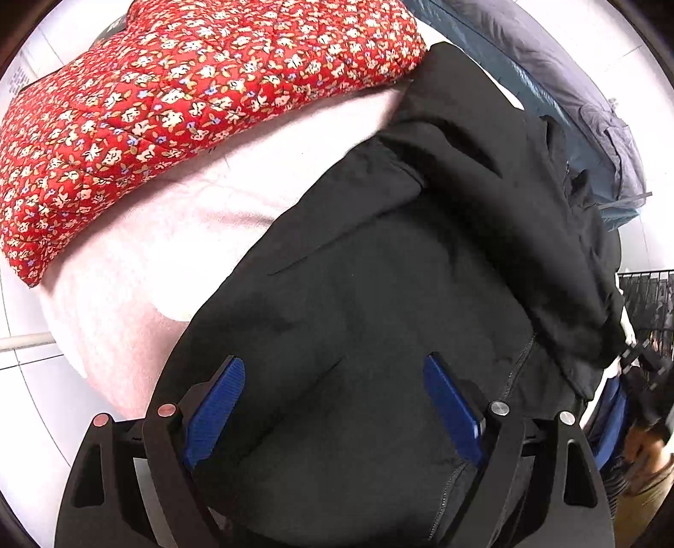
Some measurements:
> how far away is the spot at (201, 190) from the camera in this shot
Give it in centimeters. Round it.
24
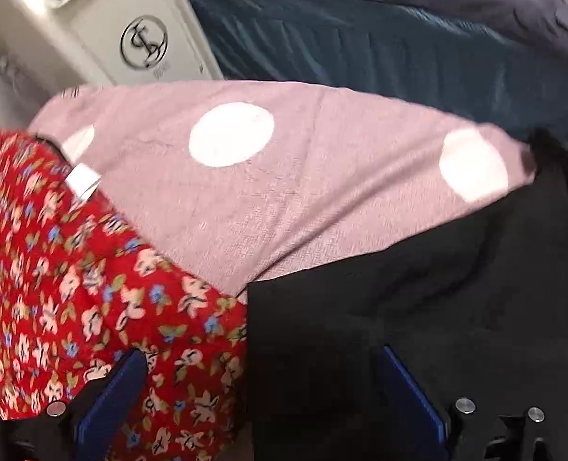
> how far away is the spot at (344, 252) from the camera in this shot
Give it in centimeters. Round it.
19
